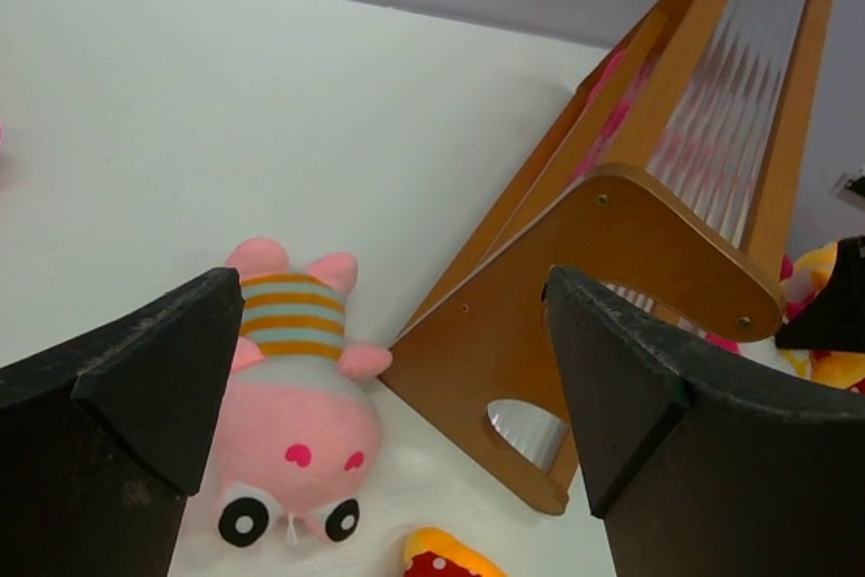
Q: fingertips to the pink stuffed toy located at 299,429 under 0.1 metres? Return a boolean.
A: false
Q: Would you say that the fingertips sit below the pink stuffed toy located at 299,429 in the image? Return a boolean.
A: false
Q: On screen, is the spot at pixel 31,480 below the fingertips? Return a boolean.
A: true
